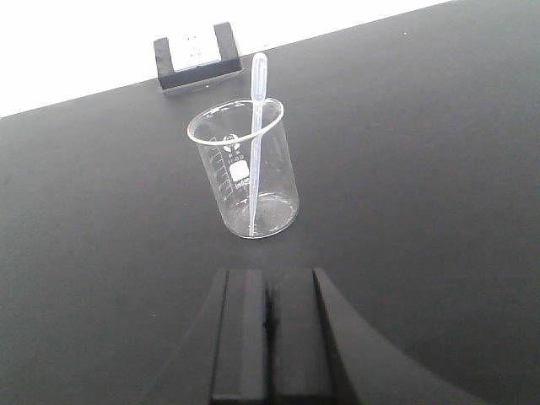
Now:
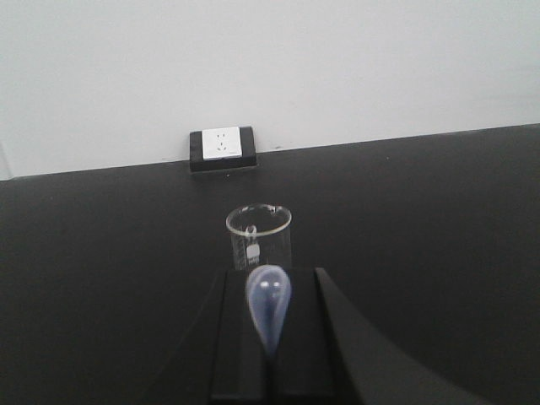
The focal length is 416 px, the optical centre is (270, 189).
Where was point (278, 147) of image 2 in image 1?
[266, 45]
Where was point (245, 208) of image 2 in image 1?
[215, 110]
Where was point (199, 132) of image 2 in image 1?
[165, 39]
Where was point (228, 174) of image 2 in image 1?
[207, 85]
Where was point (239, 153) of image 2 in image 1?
[217, 58]
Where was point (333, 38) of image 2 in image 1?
out of view
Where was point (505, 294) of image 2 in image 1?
out of view
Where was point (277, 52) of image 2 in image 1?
out of view
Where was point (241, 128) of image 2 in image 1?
[216, 26]
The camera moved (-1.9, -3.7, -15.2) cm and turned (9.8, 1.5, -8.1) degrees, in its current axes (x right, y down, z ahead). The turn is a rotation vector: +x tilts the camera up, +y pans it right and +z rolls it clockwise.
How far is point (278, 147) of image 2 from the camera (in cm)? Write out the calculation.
In image 1: (266, 45)
Lens distortion: small
Corrected for the turn = (266, 45) rotated by (-9.8, -1.5, 8.1) degrees = (270, 121)
Shift in y = 121 - 147 = -26 px
Pixels from centre = 121 - 189 = -68 px
Depth = (focal length * move down - pixels from centre * move ahead) / shift = (416 * (-3.7) - (-68) * (-15.2)) / (-26) = (-1539.2 - 1033.6) / (-26) = -2572.8 / (-26) = 99.0 cm
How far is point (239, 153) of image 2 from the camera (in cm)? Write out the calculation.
In image 1: (217, 58)
Lens distortion: small
Corrected for the turn = (217, 58) rotated by (-9.8, -1.5, 8.1) degrees = (222, 126)
Shift in y = 126 - 153 = -27 px
Pixels from centre = 126 - 189 = -63 px
Depth = (focal length * move down - pixels from centre * move ahead) / shift = (416 * (-3.7) - (-63) * (-15.2)) / (-27) = (-1539.2 - 957.6) / (-27) = -2496.8 / (-27) = 92.5 cm
